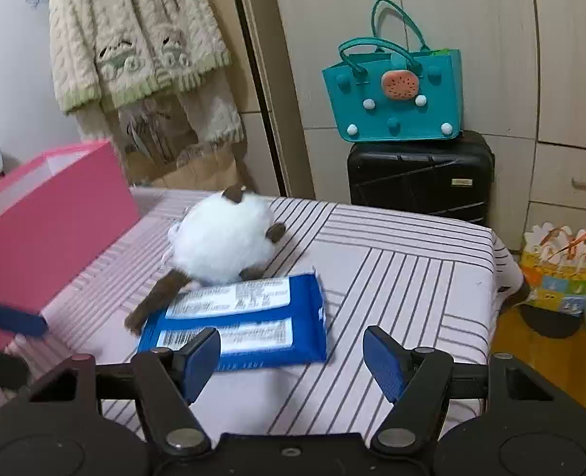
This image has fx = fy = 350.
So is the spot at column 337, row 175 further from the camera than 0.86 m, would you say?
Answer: yes
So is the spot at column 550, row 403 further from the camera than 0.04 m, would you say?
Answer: yes
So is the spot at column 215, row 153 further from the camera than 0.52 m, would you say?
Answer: yes
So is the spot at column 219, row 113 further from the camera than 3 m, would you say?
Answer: no
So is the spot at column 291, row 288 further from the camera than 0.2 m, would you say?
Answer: yes
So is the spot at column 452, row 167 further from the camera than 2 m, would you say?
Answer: no
